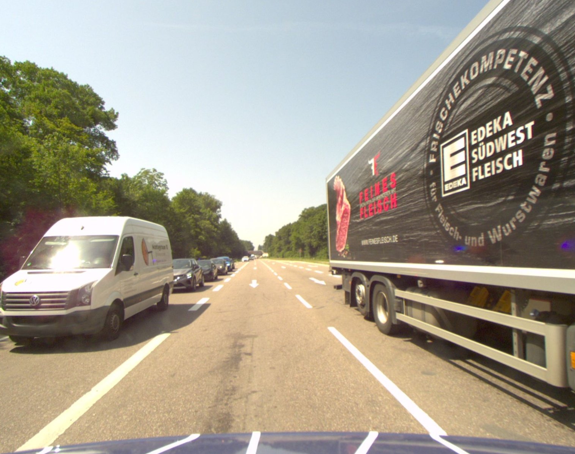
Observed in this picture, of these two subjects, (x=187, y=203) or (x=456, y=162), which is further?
(x=187, y=203)

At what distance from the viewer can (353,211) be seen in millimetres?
7902

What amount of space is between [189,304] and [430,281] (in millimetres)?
9557

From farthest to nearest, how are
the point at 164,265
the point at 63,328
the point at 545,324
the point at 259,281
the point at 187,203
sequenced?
1. the point at 187,203
2. the point at 259,281
3. the point at 164,265
4. the point at 63,328
5. the point at 545,324

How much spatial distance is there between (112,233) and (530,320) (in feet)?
23.6

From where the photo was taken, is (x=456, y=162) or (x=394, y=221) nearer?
(x=456, y=162)

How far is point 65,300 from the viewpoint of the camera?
537cm

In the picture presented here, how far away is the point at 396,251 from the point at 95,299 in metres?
5.15

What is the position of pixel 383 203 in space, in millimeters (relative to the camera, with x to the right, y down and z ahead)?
(1604, -383, 6097)

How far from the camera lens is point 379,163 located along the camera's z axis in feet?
20.8

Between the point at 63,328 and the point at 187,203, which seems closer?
the point at 63,328

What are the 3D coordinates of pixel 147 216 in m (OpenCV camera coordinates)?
(-17.16, -1.21, 41.37)

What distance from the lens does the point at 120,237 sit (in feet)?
23.6

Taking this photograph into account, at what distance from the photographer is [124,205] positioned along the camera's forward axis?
38.1 meters

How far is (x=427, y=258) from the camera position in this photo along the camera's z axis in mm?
4656

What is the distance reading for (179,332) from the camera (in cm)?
741

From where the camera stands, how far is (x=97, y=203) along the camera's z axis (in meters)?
29.2

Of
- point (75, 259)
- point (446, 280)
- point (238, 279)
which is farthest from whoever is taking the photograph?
point (238, 279)

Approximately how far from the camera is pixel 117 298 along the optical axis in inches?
254

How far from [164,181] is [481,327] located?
7304 cm

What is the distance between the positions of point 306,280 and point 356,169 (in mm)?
14377

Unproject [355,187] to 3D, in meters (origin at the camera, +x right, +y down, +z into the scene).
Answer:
(1.43, -0.82, 7.73)

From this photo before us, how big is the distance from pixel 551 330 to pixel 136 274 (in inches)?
285
